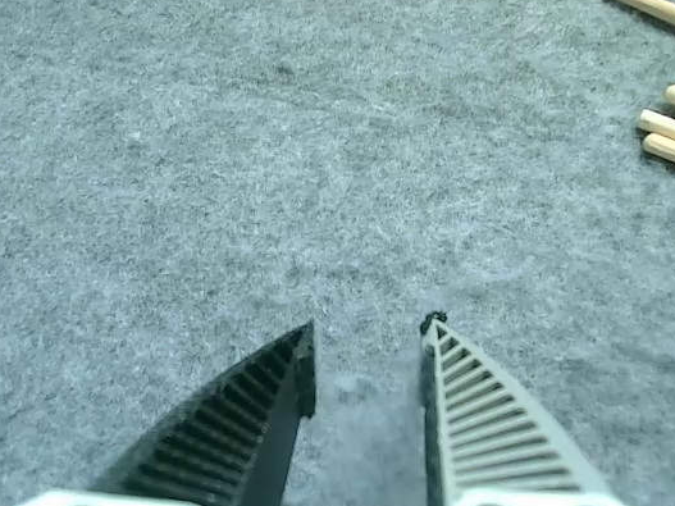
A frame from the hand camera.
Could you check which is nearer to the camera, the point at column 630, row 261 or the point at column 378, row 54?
The point at column 630, row 261.
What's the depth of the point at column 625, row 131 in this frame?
17.7 cm.
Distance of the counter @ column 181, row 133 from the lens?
21.1 cm.
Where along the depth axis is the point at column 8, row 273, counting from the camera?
20.2 cm.
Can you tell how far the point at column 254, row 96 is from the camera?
21.1 cm.
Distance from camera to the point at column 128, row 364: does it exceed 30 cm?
No.
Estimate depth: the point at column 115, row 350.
18.2 cm.
